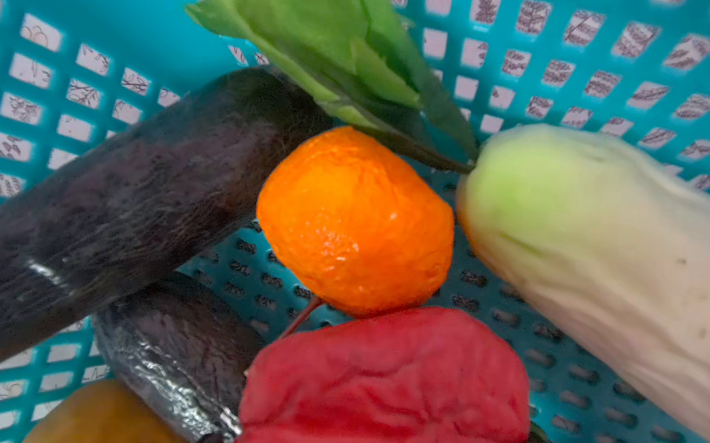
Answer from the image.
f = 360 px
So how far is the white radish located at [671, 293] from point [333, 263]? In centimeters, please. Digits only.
7.9

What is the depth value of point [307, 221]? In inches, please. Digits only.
3.6

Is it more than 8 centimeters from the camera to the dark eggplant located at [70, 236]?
Yes.

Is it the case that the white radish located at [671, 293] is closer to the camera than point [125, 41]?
Yes.

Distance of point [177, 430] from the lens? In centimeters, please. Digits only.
12.0

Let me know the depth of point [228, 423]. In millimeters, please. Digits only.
115

